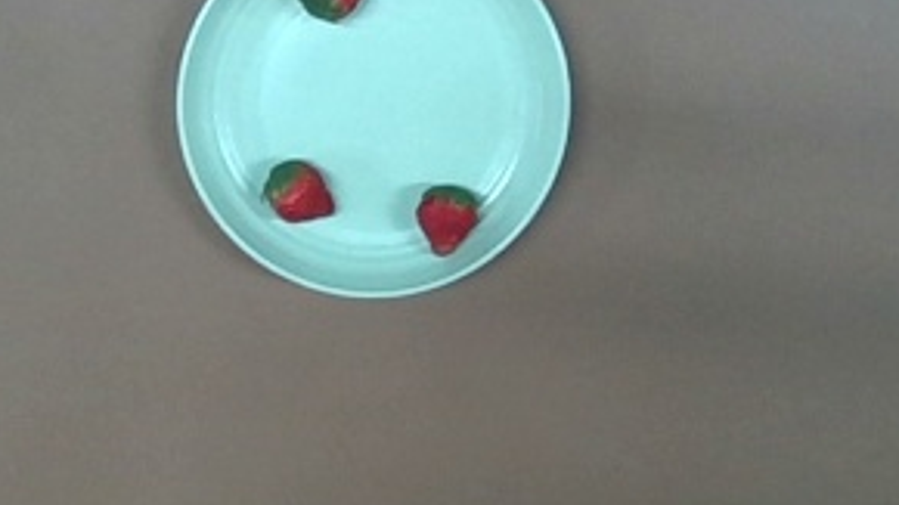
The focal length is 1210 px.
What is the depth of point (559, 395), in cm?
66.2
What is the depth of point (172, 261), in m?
0.650
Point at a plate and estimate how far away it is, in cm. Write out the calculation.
Location: (413, 91)
Edges: (178, 105), (571, 105)
Apparent size = 571 − 178 = 393 px
True size ≈ 20.0 cm
Distance = focal length × true size ÷ apparent size = 1210 × 20.0 ÷ 393 = 61.6 cm
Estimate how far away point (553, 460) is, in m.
0.669
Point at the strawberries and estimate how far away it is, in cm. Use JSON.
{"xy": [299, 193], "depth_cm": 61.4}
